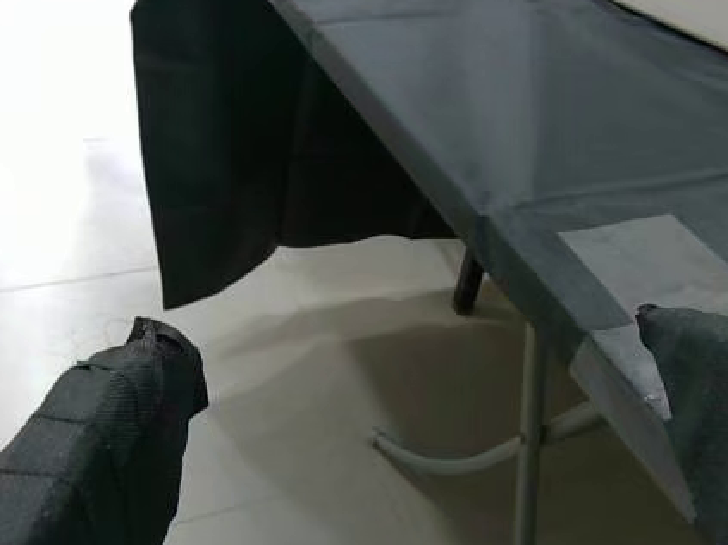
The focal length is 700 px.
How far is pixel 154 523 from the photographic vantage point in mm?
87

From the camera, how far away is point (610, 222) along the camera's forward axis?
27.1 cm

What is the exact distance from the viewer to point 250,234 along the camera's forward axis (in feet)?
3.19

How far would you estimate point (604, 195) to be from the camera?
0.29 m

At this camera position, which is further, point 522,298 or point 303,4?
point 303,4

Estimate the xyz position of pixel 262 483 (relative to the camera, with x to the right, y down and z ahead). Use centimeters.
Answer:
(-13.5, 28.7, 95.0)

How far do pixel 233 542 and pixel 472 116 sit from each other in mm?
713

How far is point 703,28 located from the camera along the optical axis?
1.538ft

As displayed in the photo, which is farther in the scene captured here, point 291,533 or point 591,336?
point 291,533

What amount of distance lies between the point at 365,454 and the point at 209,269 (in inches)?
13.56

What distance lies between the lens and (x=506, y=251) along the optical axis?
260 millimetres

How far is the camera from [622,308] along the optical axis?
9.06 inches

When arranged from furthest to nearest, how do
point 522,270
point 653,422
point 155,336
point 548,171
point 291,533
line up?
1. point 291,533
2. point 548,171
3. point 522,270
4. point 653,422
5. point 155,336

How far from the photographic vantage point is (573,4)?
1.605 feet

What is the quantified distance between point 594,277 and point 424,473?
0.80 meters

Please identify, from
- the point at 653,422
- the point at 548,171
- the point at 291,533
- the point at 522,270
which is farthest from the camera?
the point at 291,533

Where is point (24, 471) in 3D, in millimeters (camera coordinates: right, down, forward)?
(-33, 19, 69)

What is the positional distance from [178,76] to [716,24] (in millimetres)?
549

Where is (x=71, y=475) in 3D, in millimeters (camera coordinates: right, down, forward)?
(-28, 20, 69)

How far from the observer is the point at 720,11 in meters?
0.46

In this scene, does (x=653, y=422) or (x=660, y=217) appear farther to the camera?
(x=660, y=217)

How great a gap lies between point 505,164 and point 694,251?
0.277ft

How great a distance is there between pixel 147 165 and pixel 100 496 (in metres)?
0.81
